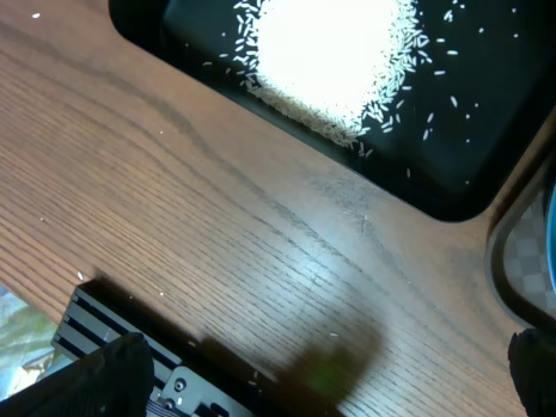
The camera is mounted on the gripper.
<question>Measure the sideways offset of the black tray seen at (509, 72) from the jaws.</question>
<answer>11.4 cm right.</answer>
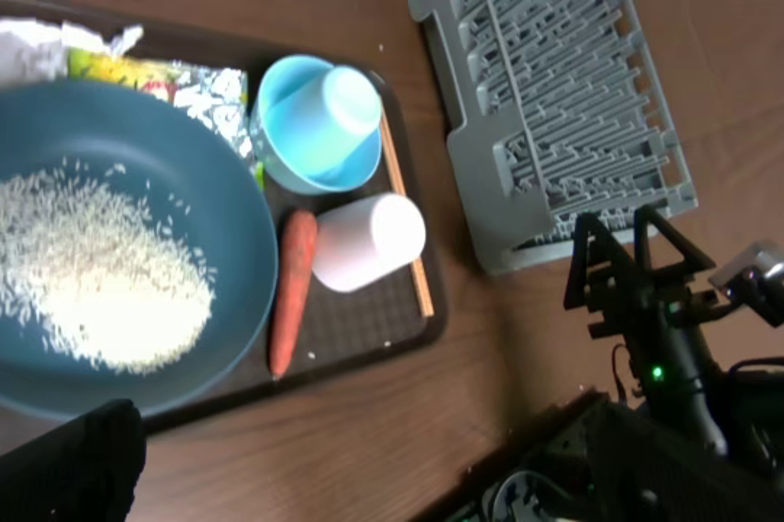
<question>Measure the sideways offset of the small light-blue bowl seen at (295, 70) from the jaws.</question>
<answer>5.8 cm left.</answer>
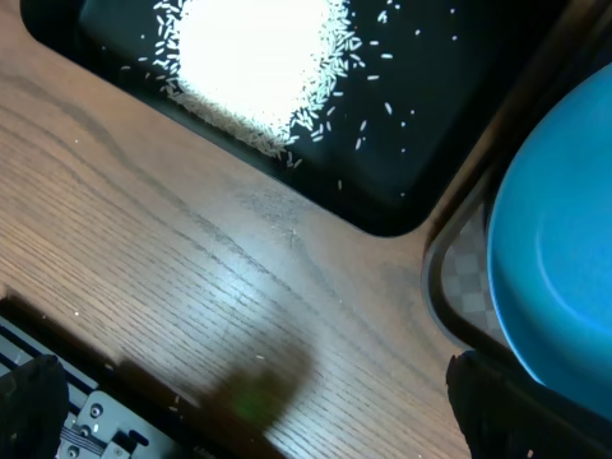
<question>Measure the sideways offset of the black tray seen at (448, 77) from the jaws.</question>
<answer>11.4 cm right.</answer>
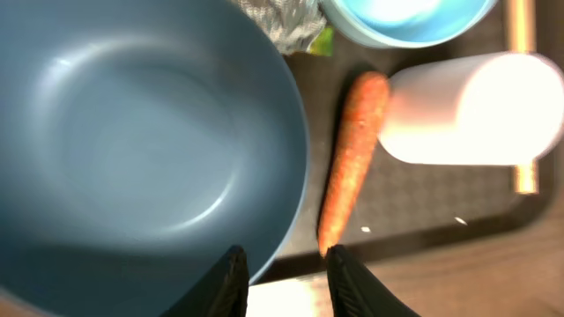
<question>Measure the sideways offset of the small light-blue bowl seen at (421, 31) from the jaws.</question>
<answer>9.3 cm right.</answer>
